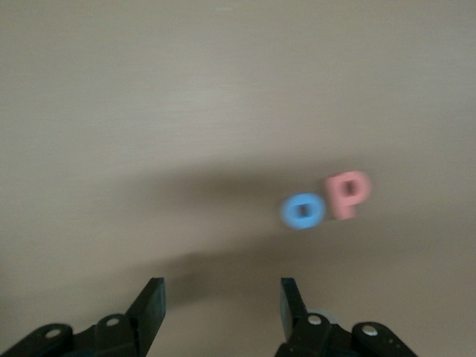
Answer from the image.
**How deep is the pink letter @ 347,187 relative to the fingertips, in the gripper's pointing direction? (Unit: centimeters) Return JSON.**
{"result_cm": 5.1}

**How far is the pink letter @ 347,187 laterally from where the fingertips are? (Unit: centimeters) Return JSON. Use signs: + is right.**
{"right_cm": 8.9}

